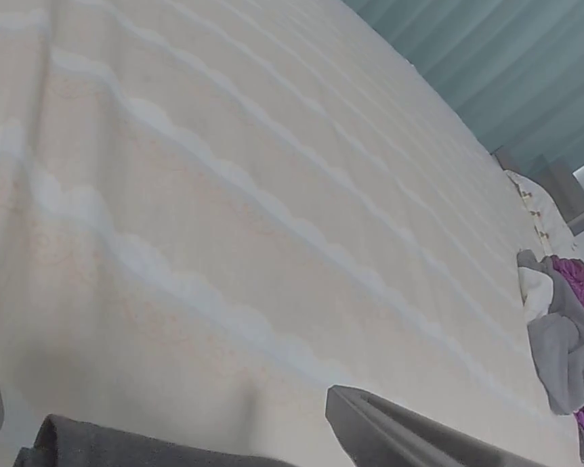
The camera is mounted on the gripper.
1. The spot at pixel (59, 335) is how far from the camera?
about 9.2 cm
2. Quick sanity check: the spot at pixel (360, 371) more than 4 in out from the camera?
yes
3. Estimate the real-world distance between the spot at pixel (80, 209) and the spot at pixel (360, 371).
about 16.4 cm
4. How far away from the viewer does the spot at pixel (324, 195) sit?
about 25.2 cm
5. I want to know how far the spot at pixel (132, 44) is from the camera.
about 19.0 cm
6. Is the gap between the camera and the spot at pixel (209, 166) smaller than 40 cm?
yes
